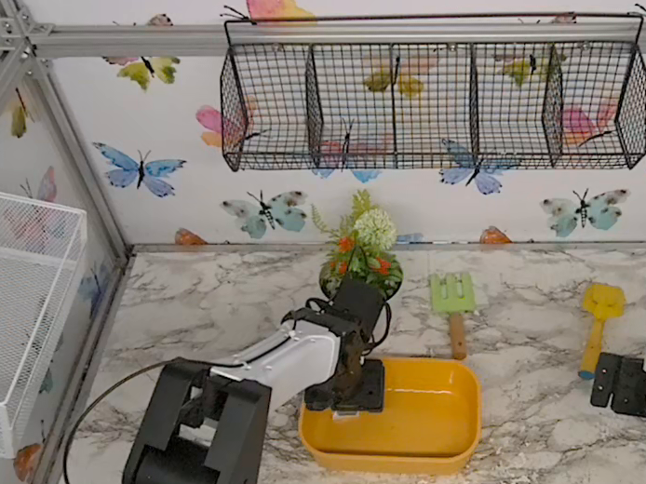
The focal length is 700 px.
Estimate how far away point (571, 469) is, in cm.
97.0
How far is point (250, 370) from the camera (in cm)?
61.0
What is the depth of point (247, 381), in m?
0.583
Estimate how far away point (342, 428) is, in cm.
101.1
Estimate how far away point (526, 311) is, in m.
1.153
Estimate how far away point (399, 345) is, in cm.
110.3
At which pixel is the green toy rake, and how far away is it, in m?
(452, 294), 1.171 m
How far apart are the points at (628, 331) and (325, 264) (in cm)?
49.2
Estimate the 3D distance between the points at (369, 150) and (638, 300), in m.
0.504
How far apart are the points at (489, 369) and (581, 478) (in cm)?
21.9
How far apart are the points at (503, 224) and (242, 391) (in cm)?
77.7
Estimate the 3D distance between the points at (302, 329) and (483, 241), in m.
0.612
